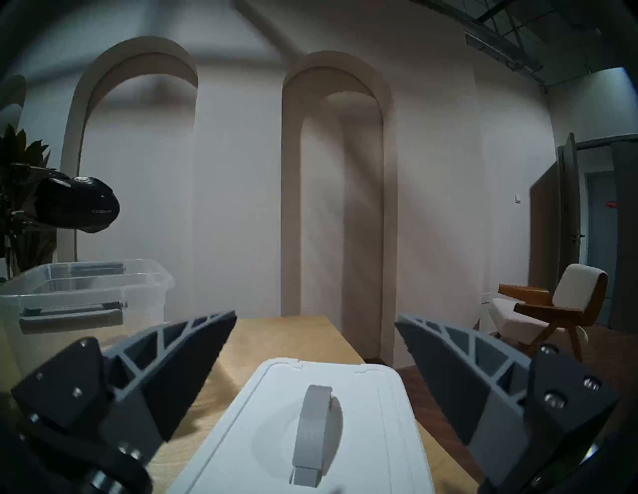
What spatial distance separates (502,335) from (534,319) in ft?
0.795

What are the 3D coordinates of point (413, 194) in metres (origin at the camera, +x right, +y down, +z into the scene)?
(0.679, -0.357, 1.644)

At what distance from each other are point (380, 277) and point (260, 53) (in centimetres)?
170.9

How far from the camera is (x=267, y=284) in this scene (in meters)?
1.415

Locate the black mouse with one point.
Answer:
[75,205]

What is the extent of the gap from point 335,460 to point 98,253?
1756 mm

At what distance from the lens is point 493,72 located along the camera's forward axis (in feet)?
6.976

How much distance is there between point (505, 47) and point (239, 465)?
374.7 centimetres

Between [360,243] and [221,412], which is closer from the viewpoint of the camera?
[221,412]

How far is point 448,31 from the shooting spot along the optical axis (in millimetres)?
1716

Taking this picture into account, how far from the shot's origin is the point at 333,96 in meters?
1.663

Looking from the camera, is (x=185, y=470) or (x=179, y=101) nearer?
(x=185, y=470)

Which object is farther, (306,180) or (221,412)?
(306,180)

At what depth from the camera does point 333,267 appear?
1719 mm

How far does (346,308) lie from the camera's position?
1.760 m

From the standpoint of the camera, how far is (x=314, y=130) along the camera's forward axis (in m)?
1.639

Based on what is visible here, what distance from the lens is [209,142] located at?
1295 mm

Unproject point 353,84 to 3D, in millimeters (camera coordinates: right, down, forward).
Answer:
(279, -1202, 1696)
